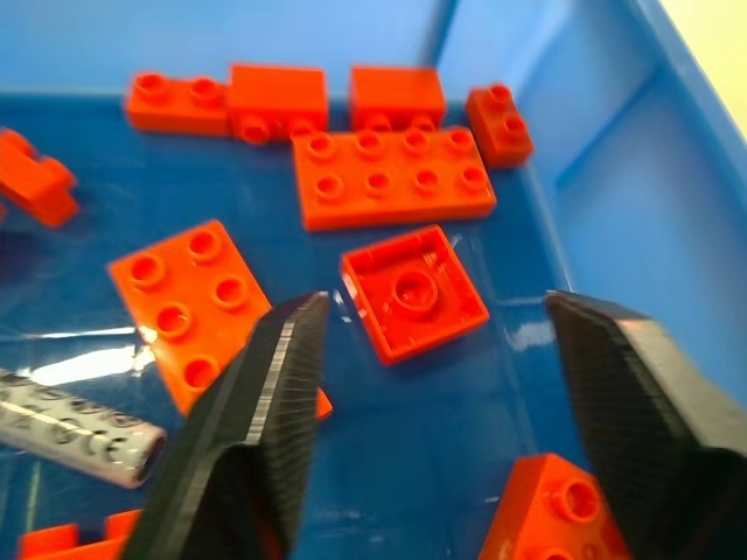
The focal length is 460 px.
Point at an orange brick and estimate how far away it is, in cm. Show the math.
Location: (367, 177)
Edge pixels: (296, 183), (483, 168)
Span in pixels = √((483 - 296)² + (183 - 168)²) = 188 px
Actual span ≈ 6.2 cm
Distance = focal length · actual span / span in pixels = 460 · 6.2 / 188 = 15.2 cm
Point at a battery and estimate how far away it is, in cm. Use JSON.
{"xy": [82, 434], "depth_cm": 10.0}
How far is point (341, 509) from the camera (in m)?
0.111
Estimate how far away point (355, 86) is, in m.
0.156
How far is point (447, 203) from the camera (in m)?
0.148
